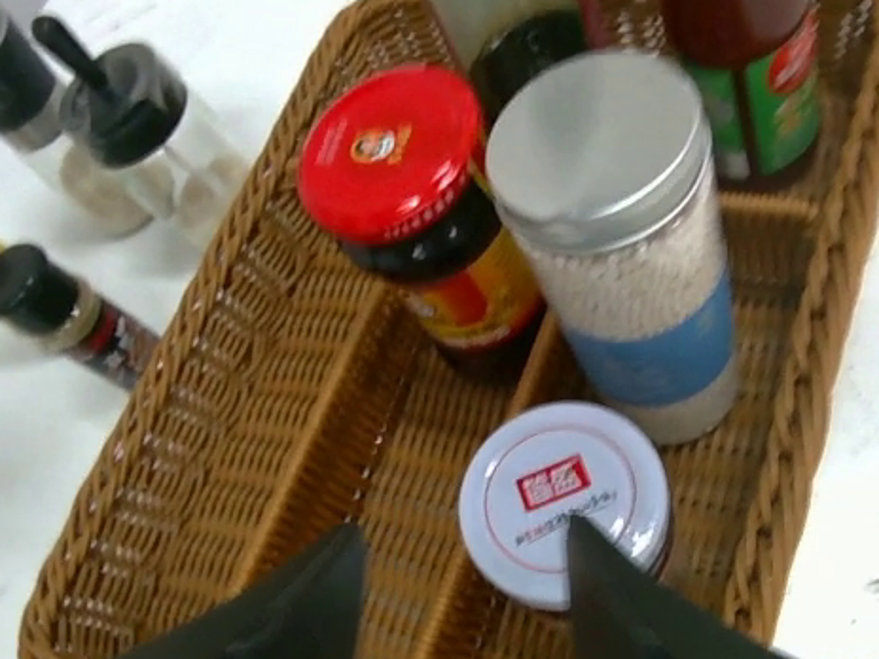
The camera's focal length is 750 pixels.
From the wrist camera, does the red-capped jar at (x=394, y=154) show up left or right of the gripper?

Left

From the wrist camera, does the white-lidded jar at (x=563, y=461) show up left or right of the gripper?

Right

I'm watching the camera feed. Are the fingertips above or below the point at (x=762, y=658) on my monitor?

Above

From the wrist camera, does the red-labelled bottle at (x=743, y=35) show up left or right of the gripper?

Right

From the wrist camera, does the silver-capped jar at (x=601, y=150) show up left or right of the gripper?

Right

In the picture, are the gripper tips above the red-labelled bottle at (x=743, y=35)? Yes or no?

No

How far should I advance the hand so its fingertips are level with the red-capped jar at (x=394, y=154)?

Around 14 centimetres

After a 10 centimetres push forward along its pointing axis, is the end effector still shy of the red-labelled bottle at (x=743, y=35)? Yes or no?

Yes

